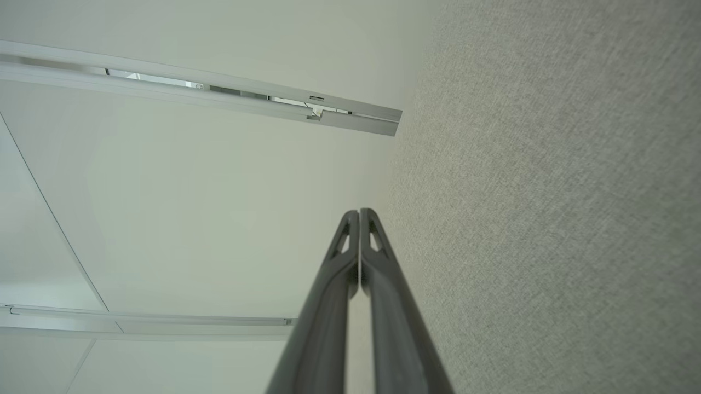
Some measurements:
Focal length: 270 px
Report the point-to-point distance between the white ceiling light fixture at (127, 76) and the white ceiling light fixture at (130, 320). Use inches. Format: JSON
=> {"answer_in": 40.6}
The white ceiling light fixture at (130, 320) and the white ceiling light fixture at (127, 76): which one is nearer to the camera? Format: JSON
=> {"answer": "white ceiling light fixture at (127, 76)"}
